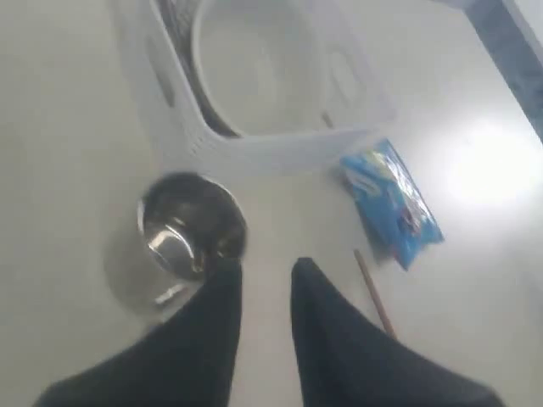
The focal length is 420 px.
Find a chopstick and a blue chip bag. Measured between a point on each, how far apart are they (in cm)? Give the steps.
Chopstick: pixel (376, 298), depth ~ 40.6 cm
Blue chip bag: pixel (387, 195), depth ~ 41.8 cm
Gap across the image ~ 10.1 cm
Depth gap = 41.8 - 40.6 = 1.2 cm
Total distance = sqrt(gap across the image**2 + depth gap**2) = sqrt(10.1**2 + 1.2**2) = 10.2 cm
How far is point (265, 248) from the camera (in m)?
0.368
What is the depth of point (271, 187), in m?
0.404
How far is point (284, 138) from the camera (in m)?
0.291
